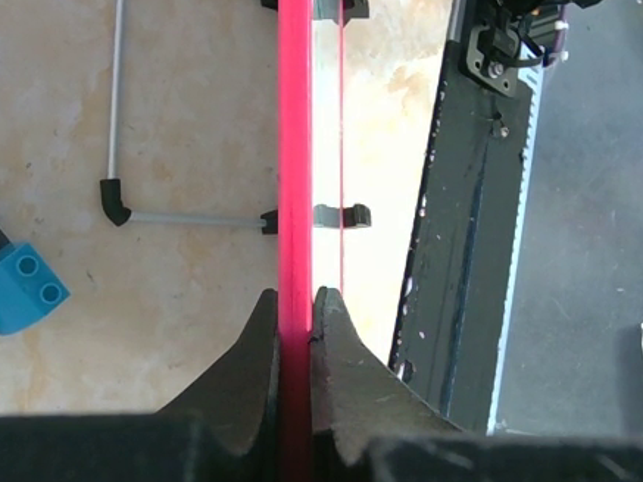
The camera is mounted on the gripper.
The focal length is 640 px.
Camera-wise, the surface at <30, 419> or the surface at <372, 429>, which is closer?
(A) the surface at <372, 429> (B) the surface at <30, 419>
B
Report the depth value at the surface at <118, 77>.
(A) 55.5 centimetres (B) 90.0 centimetres (C) 146.1 centimetres (D) 34.2 centimetres
D
dist the surface at <71, 303> to the surface at <514, 162>?
(A) 40.3 centimetres (B) 16.5 centimetres (C) 25.8 centimetres
A
Going by depth from the camera, is the surface at <423, 191> the nearer one relative to the surface at <234, 75>?
(A) Yes (B) No
B
quick q: the surface at <514, 162> farther from cam than the surface at <71, 303>?
(A) Yes (B) No
A
